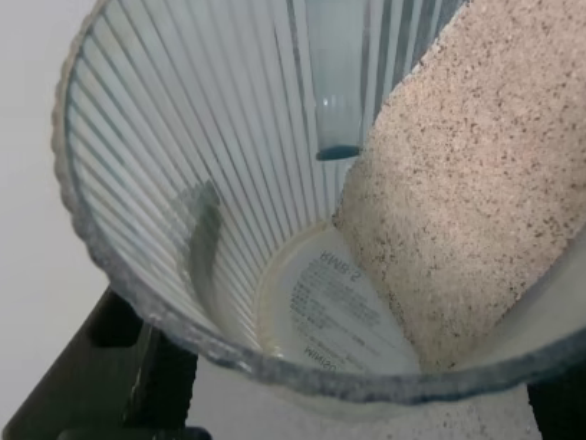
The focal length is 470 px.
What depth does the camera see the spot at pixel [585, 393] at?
3.0 in
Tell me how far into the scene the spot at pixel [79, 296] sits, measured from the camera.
21.6 in
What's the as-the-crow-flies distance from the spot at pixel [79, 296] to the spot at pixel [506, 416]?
18.6 in
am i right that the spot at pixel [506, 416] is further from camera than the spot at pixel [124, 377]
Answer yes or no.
yes
